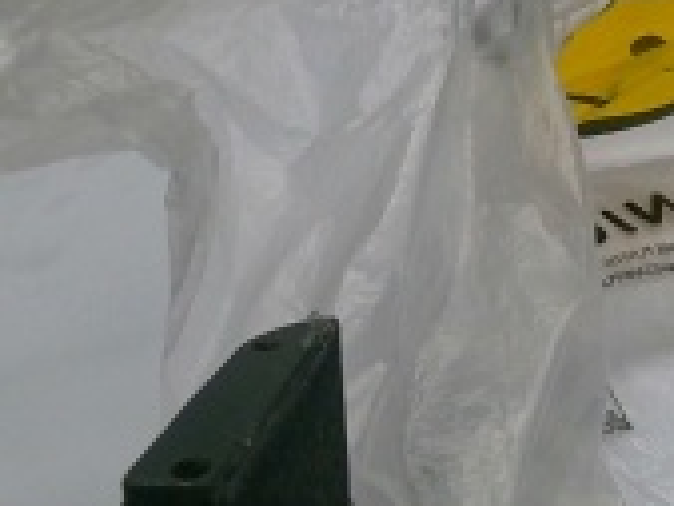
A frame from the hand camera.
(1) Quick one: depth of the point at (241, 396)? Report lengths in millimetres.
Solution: 85 mm.
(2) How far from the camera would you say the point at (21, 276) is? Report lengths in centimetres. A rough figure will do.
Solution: That's 25 cm.
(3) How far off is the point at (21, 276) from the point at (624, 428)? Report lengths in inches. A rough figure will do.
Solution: They're about 6 in apart.
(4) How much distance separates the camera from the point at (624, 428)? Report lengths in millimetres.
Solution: It's 190 mm away.
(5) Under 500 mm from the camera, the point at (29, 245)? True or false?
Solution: True.
